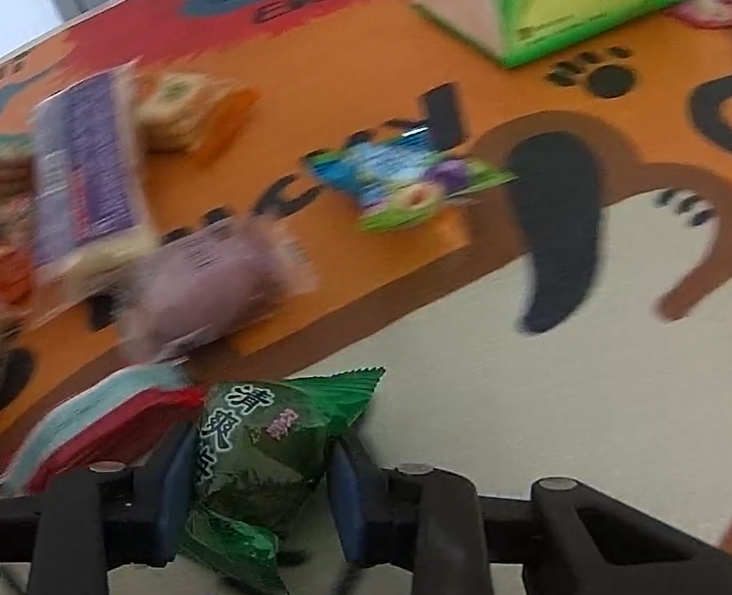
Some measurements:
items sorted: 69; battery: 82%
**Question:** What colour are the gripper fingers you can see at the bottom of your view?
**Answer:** Mostly black.

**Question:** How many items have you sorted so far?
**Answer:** I have sorted 69 items so far.

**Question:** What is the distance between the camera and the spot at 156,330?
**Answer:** Approximately 18.8 cm.

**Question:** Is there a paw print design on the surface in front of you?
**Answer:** Yes, there is.

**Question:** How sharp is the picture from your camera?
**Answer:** It is rather blurry, especially around the packets further away.

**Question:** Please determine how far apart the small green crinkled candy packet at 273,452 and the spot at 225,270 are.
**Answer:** The distance is about 8.3 cm.

